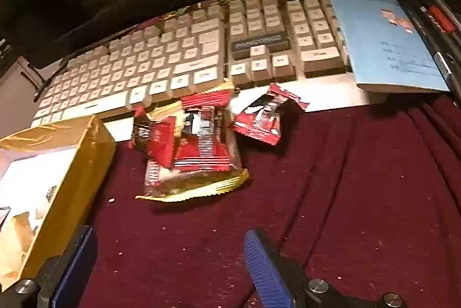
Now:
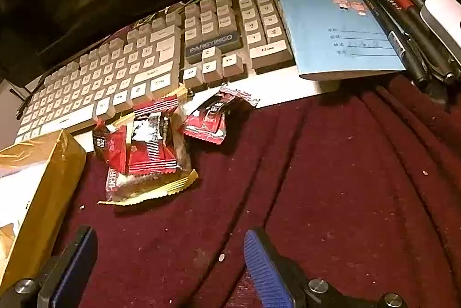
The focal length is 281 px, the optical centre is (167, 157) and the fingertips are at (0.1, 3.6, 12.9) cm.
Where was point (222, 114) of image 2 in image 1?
[276, 115]
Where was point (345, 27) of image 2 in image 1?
[397, 43]
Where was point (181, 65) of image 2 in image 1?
[226, 60]
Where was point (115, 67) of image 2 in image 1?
[151, 55]
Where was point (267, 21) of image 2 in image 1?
[317, 26]
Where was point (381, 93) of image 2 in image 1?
[426, 111]
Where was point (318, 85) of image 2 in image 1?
[366, 95]
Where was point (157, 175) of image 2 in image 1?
[207, 172]
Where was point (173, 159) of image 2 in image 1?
[226, 157]
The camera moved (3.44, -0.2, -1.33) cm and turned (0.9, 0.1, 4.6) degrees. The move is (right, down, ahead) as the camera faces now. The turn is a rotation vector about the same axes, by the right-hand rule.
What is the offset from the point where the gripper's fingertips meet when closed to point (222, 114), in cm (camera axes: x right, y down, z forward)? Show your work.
Same point in image 1: (276, 115)
Lens distortion: too large to triangulate
Depth ≈ 20.0 cm
Right of the camera = (x − centre x) × depth ÷ focal length = (222 − 167) × 20.0 ÷ 281 = 3.9 cm
Down from the camera = (y − centre y) × depth ÷ focal length = (114 − 157) × 20.0 ÷ 281 = -3.1 cm
From the fingertips = (right, down, depth) − fingertips = (3.9, -3.1, 20.0) − (0.1, 3.6, 12.9) = (3.8, -6.7, 7.1) cm
Between the fingers? no
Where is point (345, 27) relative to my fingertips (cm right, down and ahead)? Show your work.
Same point in image 1: (397, 43)
Lens distortion: too large to triangulate
Depth ≈ 16.7 cm
Right of the camera ≈ 13.7 cm
Down from the camera ≈ -10.0 cm
From the fingertips = (right, down, depth) − fingertips = (13.7, -10.0, 16.7) − (0.1, 3.6, 12.9) = (13.6, -13.6, 3.8) cm
Between the fingers? no
